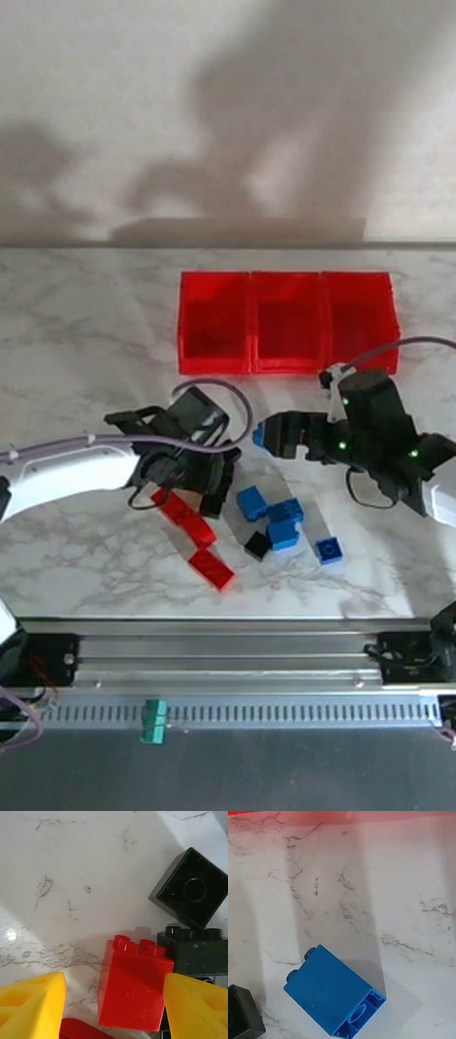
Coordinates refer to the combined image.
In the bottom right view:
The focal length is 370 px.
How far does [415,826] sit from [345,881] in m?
0.053

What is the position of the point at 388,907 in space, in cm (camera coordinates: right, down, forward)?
(2.7, -1.0, 22.5)

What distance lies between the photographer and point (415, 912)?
219mm

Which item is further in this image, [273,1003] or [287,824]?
[287,824]

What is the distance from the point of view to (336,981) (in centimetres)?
18.5

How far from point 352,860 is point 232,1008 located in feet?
0.397

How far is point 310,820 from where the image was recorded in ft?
0.882

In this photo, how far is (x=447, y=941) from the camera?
0.680 feet

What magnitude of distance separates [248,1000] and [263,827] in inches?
5.37

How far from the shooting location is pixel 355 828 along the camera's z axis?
0.253 m

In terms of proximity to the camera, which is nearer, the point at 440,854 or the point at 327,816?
the point at 440,854

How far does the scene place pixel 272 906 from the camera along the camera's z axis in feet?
0.833

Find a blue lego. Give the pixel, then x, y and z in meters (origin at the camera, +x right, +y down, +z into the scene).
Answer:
(335, 990), at (-0.004, 0.033, 0.184)

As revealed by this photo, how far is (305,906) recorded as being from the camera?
24.5 cm

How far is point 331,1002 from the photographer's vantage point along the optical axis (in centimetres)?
18.2

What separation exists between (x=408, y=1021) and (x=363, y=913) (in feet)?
0.230

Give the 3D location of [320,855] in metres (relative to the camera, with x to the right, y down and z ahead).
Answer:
(-0.016, -0.047, 0.255)

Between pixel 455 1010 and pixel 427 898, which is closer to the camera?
pixel 455 1010
